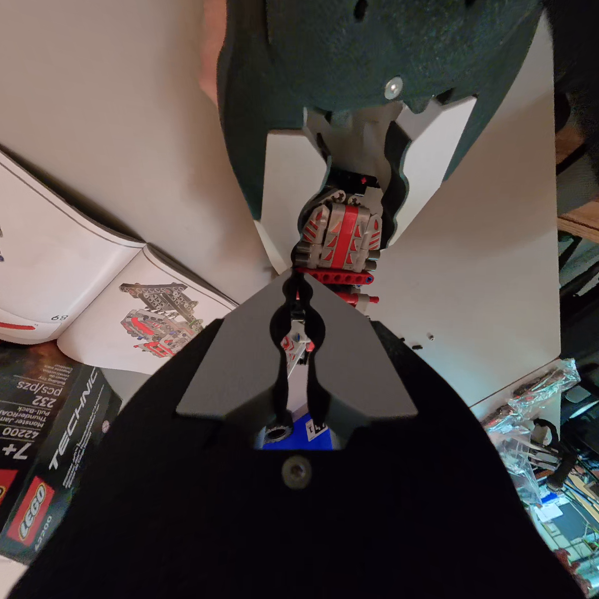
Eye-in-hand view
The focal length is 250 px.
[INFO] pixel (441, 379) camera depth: 7.4 cm
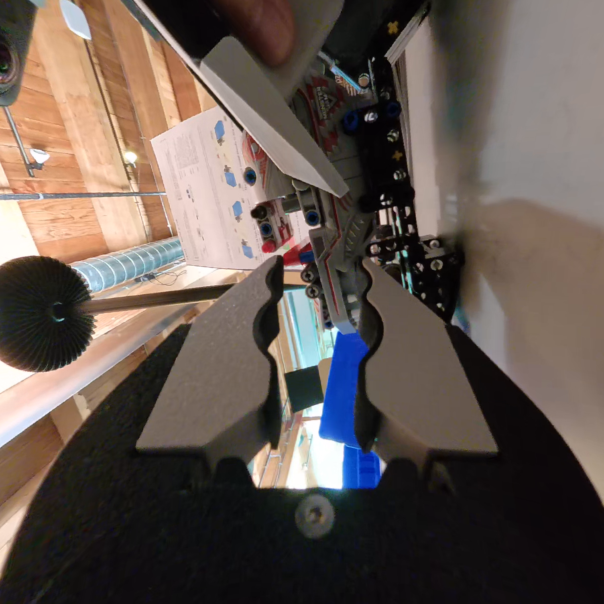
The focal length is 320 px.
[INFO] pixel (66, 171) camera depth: 314.3 cm
